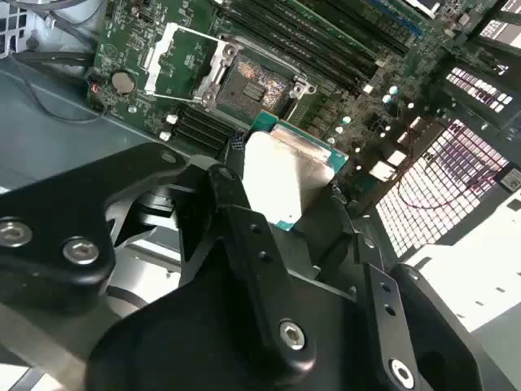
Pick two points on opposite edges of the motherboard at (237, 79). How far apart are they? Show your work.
Actual size: about 31.6 cm
Edges: (89, 79), (431, 79)
Size in pixels = 431 - 89 = 342 px
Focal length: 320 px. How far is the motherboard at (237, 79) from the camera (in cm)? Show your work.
Distance from the camera = focal length * actual size / size in pixels = 320 * 31.6 / 342 = 29.6 cm
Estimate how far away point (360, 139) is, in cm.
33.6
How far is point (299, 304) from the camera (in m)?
0.070
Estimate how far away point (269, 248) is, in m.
0.083
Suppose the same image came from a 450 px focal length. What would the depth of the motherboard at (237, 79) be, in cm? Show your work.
Distance from the camera = focal length * actual size / size in pixels = 450 * 31.6 / 342 = 41.6 cm
